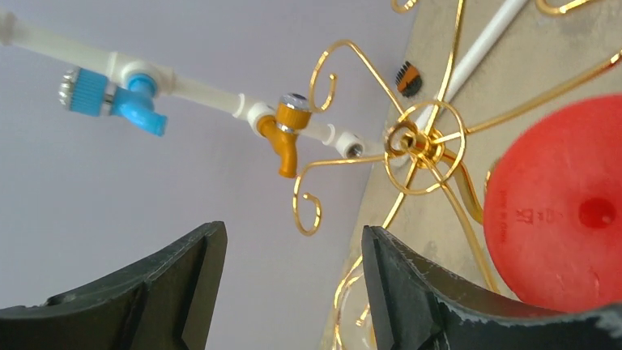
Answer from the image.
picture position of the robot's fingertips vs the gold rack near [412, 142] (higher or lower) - lower
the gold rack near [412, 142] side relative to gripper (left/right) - right
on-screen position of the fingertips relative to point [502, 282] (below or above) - above
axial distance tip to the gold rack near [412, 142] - 64 mm
